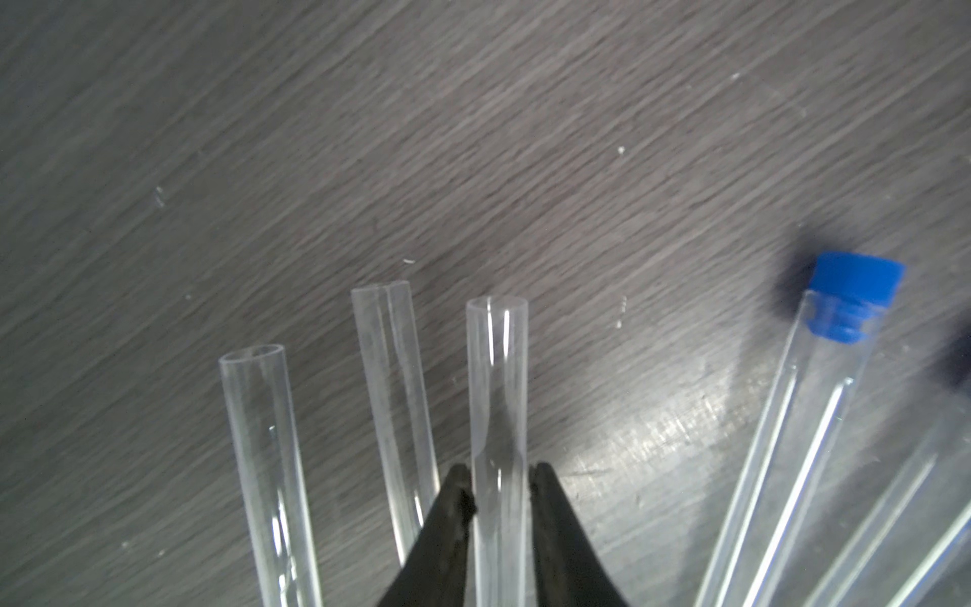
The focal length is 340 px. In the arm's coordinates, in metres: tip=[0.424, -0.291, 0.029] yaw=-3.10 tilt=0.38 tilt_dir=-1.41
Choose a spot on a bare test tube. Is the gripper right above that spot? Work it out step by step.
Bare test tube: at (503, 439)
Going straight down, the gripper lands at: (489, 483)
Offset right in the picture ≈ 0.004 m
Offset up in the picture ≈ 0.011 m
Picture right, in the arm's axes = (cos(yaw), sin(yaw)) = (cos(-3.10), sin(-3.10)) = (-0.999, -0.042)
Picture up, in the arm's axes = (-sin(yaw), cos(yaw)) = (0.042, -0.999)
Move = offset right × picture right + offset up × picture up = 0.004 × (-0.999, -0.042) + 0.011 × (0.042, -0.999) = (-0.004, -0.011) m
Goal = tip + move = (0.424, -0.291) + (-0.004, -0.011) = (0.420, -0.302) m
Length of the move = √((-0.004)² + (-0.011)²) = 0.012 m
Lined up (within 0.02 m)? 0.012 < 0.02, so yes
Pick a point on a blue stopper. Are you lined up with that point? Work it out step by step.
Blue stopper: at (857, 281)
Going straight down, the gripper lands at: (489, 483)
Offset right in the picture ≈ 0.090 m
Offset up in the picture ≈ 0.054 m
Picture right, in the arm's axes = (cos(yaw), sin(yaw)) = (cos(-3.10), sin(-3.10)) = (-0.999, -0.042)
Picture up, in the arm's axes = (-sin(yaw), cos(yaw)) = (0.042, -0.999)
Move = offset right × picture right + offset up × picture up = 0.090 × (-0.999, -0.042) + 0.054 × (0.042, -0.999) = (-0.088, -0.058) m
Goal = tip + move = (0.424, -0.291) + (-0.088, -0.058) = (0.336, -0.349) m
Length of the move = √((-0.088)² + (-0.058)²) = 0.105 m
Lined up (within 0.02 m)? 0.105 ≥ 0.02, so no
